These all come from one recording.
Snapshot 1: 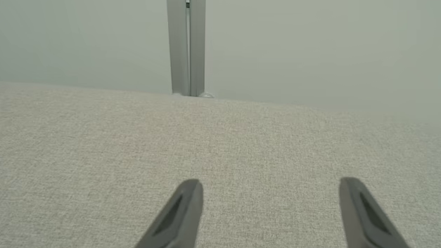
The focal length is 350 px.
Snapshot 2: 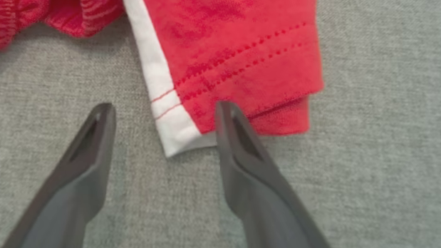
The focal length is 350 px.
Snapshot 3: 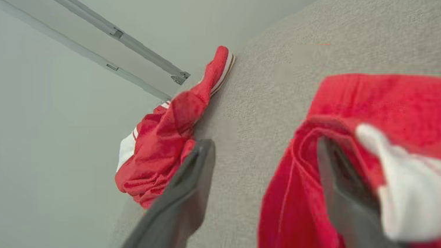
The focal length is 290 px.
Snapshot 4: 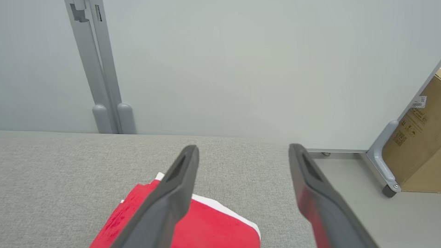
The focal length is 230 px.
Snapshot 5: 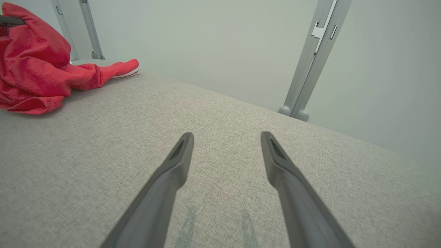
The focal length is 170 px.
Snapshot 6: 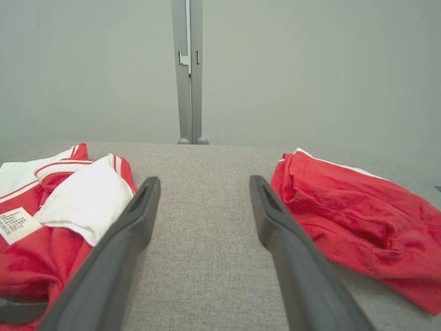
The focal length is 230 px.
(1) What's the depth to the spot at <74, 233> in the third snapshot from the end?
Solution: Close to 24.0 centimetres.
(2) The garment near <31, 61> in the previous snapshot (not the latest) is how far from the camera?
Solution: I'd say 21.6 centimetres.
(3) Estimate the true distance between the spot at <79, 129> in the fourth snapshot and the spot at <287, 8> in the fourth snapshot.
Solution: Estimated: 63.8 centimetres.
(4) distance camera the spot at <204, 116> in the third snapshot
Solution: About 41.6 centimetres.
